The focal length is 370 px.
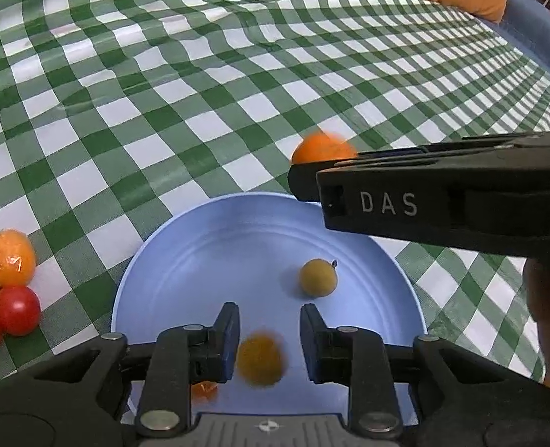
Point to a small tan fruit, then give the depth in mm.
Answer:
(319, 278), 242 mm

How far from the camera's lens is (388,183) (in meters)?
0.093

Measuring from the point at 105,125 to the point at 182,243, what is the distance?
0.463ft

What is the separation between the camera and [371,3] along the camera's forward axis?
61.2 centimetres

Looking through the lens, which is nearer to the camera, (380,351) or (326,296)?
(380,351)

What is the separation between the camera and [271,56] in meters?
0.413

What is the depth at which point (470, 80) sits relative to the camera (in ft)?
1.898

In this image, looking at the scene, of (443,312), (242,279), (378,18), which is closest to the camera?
(242,279)

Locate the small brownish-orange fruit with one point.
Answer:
(259,360)

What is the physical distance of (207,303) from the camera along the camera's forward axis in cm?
23.1

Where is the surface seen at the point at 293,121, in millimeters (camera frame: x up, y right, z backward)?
(102, 19, -361)

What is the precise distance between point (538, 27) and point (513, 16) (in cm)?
10.6

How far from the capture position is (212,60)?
380mm

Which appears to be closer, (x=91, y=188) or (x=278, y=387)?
(x=278, y=387)

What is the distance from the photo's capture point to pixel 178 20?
39.8 centimetres

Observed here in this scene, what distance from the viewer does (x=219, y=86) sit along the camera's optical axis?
0.355 m

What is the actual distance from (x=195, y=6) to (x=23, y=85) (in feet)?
0.844

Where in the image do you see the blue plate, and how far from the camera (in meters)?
(202,248), 0.248 meters

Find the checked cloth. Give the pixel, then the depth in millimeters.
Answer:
(132, 113), 306 millimeters

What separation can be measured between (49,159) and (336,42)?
0.416 metres

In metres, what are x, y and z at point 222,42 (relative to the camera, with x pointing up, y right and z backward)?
(0.216, -0.063, -0.404)
